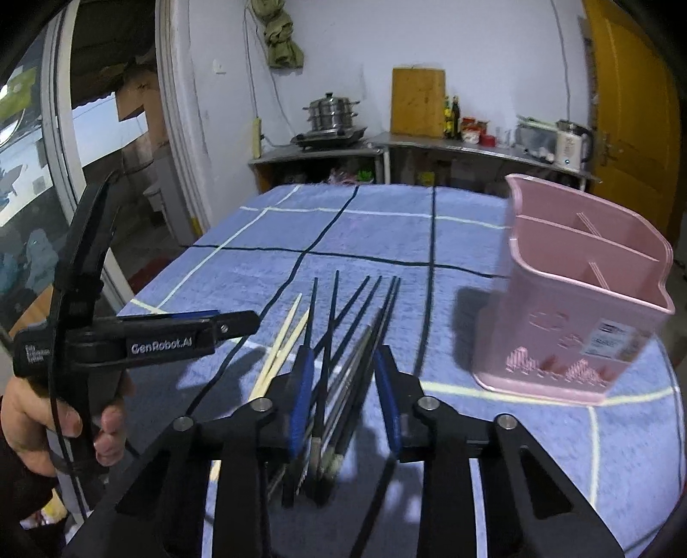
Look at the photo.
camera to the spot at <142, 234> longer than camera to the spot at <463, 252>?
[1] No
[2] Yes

2

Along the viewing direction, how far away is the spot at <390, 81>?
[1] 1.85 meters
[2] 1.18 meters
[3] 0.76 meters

2

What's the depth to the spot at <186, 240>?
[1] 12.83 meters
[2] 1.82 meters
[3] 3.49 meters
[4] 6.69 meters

2

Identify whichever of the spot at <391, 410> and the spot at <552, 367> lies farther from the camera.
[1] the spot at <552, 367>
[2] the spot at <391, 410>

1

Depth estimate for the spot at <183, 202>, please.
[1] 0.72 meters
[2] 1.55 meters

2

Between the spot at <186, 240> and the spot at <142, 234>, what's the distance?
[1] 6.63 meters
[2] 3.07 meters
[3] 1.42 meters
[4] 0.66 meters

3

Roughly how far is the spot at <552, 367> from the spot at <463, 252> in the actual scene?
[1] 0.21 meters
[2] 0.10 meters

1

